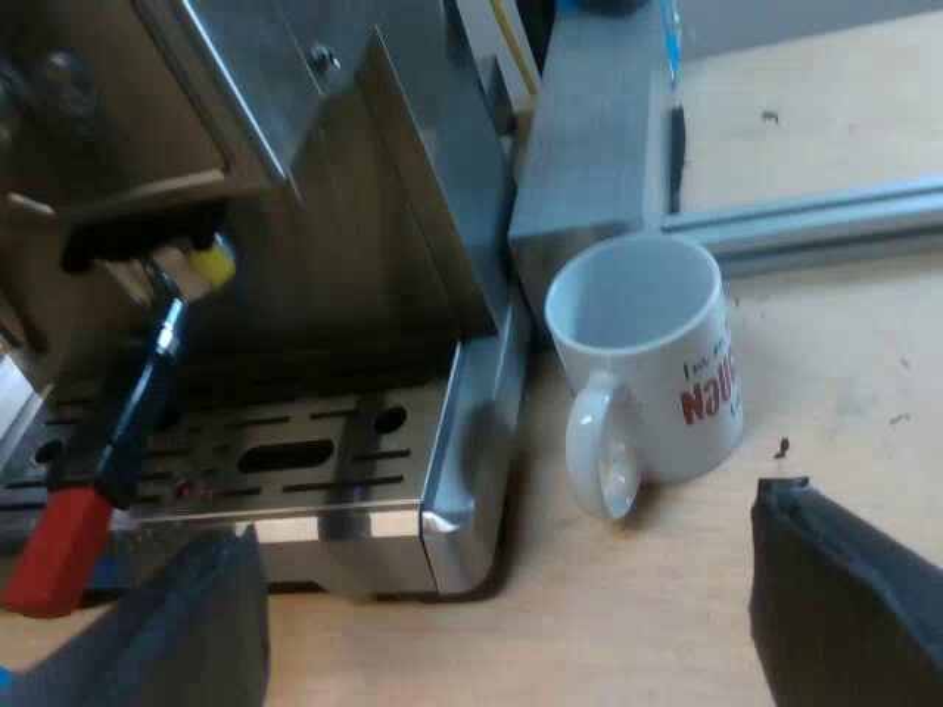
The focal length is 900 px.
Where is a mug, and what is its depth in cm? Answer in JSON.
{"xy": [637, 308], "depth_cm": 45.8}
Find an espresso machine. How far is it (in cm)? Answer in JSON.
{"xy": [273, 176], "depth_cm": 30.0}
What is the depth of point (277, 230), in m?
0.465
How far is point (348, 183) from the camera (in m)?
0.438
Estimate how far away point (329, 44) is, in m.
0.344
